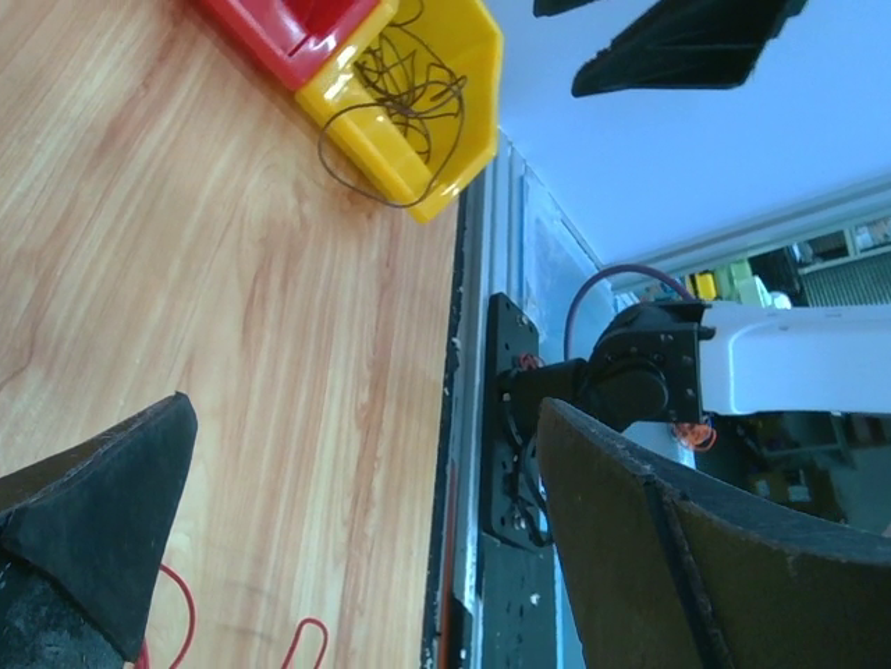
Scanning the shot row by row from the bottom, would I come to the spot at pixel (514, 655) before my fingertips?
Yes.
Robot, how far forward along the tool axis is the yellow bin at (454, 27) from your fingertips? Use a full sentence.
Ignoring sideways offset, the yellow bin is ahead of the fingertips along the tool axis by 39.3cm.
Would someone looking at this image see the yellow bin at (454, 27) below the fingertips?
No.
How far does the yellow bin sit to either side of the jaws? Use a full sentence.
The side offset from the fingertips to the yellow bin works out to 6.6cm right.
